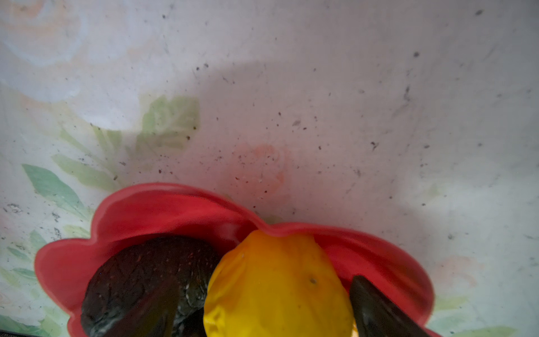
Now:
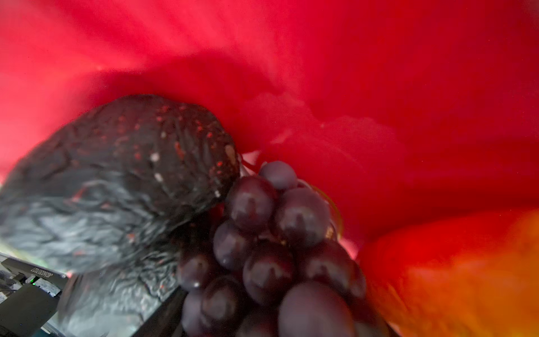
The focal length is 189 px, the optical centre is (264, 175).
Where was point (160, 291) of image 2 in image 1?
out of view
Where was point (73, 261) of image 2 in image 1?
out of view
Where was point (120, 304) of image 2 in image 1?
out of view
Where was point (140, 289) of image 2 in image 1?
out of view
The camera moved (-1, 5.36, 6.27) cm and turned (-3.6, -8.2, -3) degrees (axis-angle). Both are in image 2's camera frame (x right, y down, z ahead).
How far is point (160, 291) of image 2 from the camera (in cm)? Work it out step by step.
In image 1: out of view, so can't triangulate
Depth by eye ≈ 8.7 cm
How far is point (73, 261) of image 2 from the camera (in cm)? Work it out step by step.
In image 1: out of view, so can't triangulate
Depth by eye ≈ 5.3 cm
